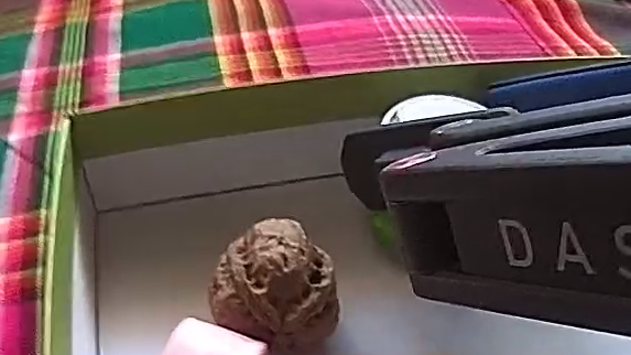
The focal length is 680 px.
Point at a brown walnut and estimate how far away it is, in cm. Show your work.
Position in the image: (276, 281)
Edge pixels: (220, 257), (339, 306)
Size in the image = √((339 − 220)² + (306 − 257)²) = 129 px
True size ≈ 2.8 cm
Distance from the camera = focal length × true size / size in the image = 680 × 2.8 / 129 = 14.8 cm
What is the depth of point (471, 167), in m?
0.07
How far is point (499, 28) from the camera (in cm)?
25.9
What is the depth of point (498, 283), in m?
0.08
